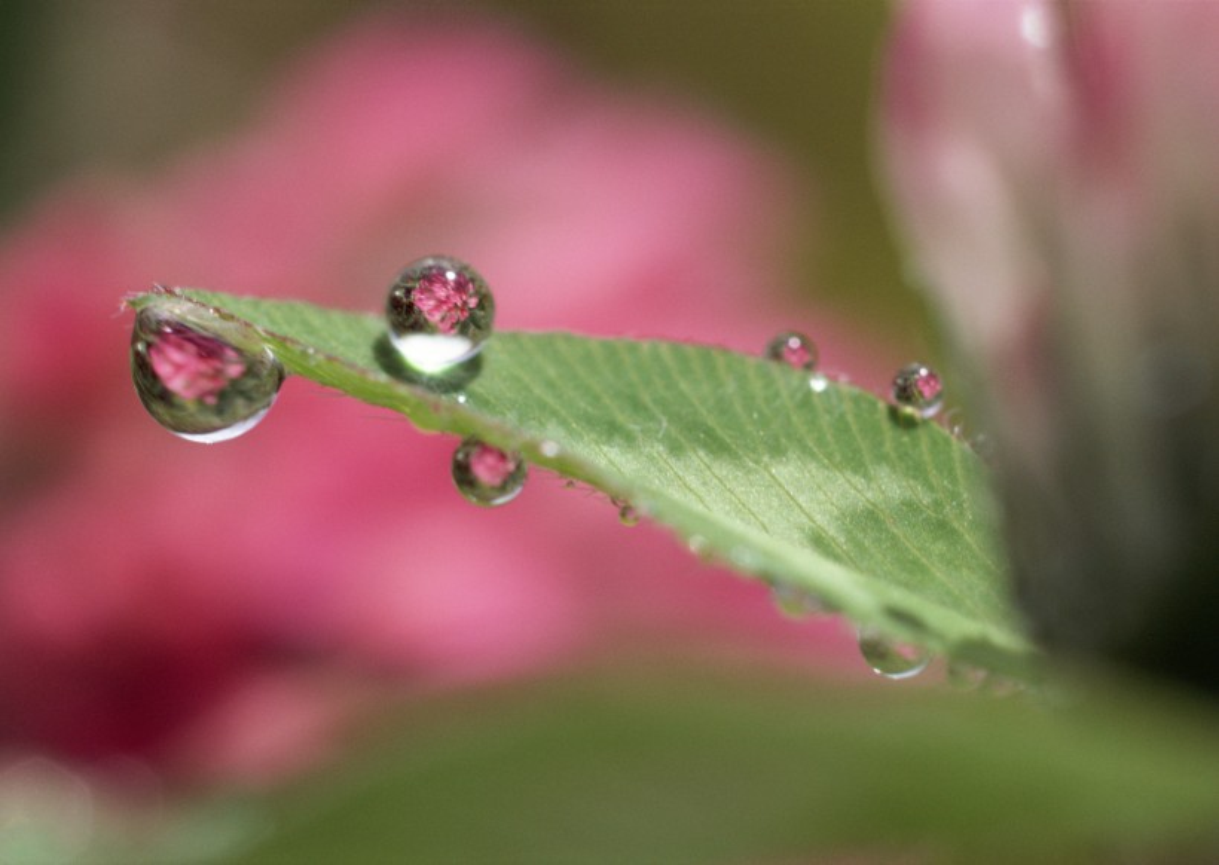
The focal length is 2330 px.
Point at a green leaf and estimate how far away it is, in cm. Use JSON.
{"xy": [709, 461], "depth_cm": 4.8}
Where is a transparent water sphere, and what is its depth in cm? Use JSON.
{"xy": [201, 372], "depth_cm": 5.1}
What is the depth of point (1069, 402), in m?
0.047
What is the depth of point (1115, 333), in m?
0.047
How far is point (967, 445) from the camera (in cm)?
5.0
